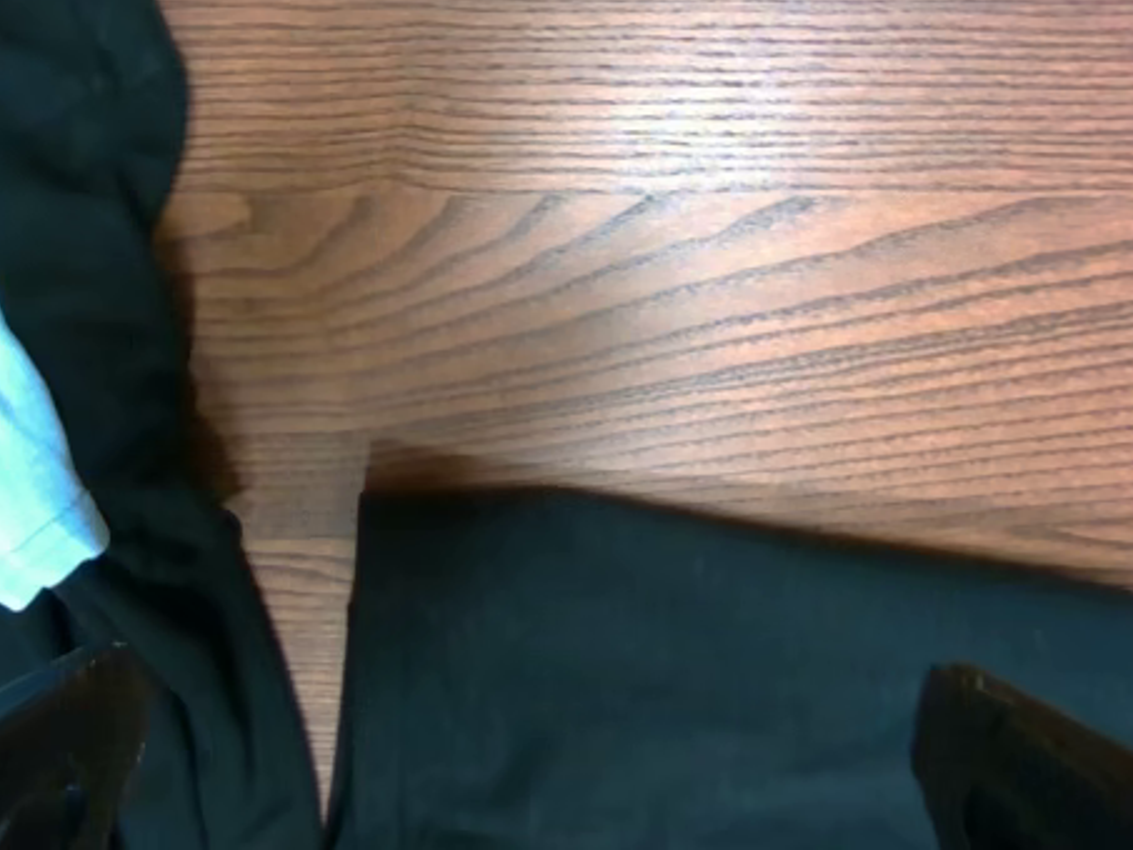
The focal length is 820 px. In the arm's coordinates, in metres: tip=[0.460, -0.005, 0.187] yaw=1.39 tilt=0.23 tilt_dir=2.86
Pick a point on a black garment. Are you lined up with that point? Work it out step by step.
Black garment: pixel (33, 28)
Going straight down, the gripper lands at: (517, 375)
Gap right in the image: about -0.140 m
Gap up in the image: about 0.106 m
Image right, in the arm's axes = (cos(yaw), sin(yaw)) = (cos(1.39), sin(1.39)) = (0.180, 0.984)
Image up, in the arm's axes = (-sin(yaw), cos(yaw)) = (-0.984, 0.180)
Move = gap right * image right + gap up * image up = -0.140 * (0.180, 0.984) + 0.106 * (-0.984, 0.180) = (-0.130, -0.119) m
New position = tip + move = (0.460, -0.005) + (-0.130, -0.119) = (0.330, -0.124) m
Length of the move = sqrt((-0.130)^2 + (-0.119)^2) = 0.176 m
Lined up (within 0.02 m)? 0.176 >= 0.02, so no
